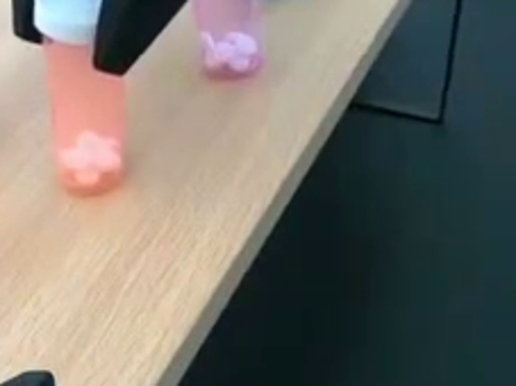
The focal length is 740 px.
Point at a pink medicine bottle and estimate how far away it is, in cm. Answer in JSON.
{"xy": [89, 101], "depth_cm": 22.0}
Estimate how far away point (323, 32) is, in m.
0.29
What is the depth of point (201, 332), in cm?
20.8
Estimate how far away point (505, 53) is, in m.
0.51
